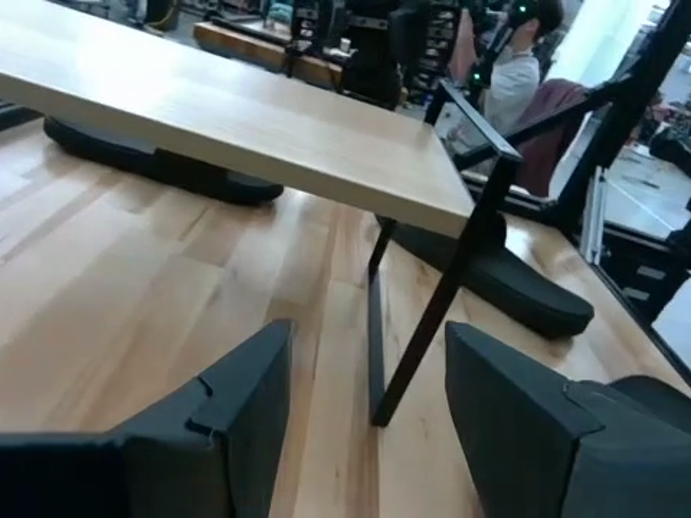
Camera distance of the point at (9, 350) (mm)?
It's 254 mm away.

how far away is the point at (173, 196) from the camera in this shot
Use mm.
466 mm.

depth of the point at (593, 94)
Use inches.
That's 26.4 in.

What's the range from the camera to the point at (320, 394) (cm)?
Roughly 30.0 cm from the viewpoint.

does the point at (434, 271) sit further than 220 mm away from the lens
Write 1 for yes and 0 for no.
1

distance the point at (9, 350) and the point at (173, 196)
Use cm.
That's roughly 24.1 cm.

